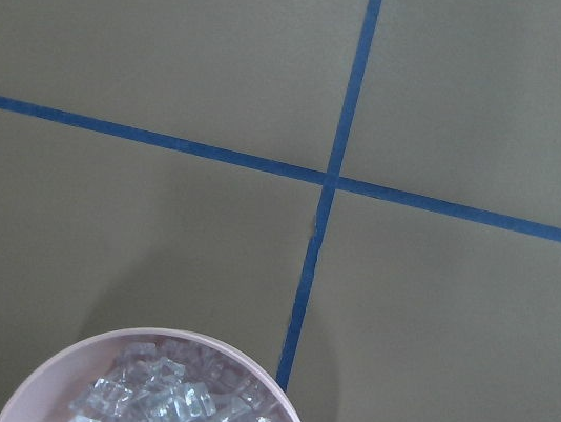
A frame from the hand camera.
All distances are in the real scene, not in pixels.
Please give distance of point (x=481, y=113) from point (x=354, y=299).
6.8in.
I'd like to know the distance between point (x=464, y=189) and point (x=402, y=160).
2.0in.
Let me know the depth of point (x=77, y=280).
15.3in.
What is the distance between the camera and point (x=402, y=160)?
14.7in.
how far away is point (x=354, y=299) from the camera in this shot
14.5in.
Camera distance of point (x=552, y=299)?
14.1in.
